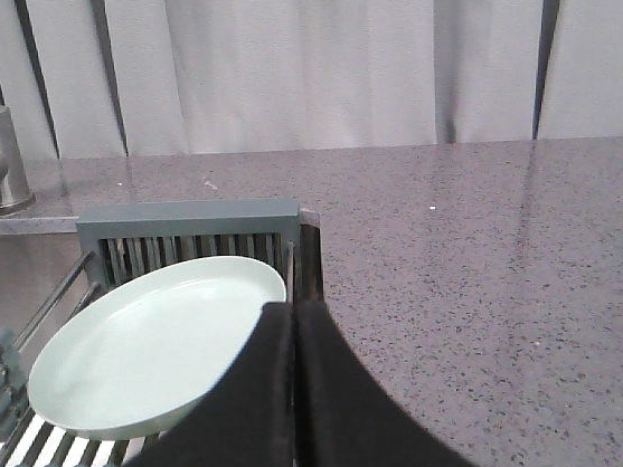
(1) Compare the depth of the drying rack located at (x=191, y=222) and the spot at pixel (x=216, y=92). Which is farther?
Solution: the spot at pixel (x=216, y=92)
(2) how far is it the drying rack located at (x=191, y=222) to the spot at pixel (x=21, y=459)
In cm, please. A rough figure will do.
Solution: 22 cm
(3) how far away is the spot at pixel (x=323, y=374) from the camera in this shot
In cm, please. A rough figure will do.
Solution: 9 cm
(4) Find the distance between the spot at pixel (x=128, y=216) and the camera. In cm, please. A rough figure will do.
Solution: 49 cm
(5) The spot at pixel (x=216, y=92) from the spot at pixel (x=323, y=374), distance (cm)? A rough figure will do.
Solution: 60 cm
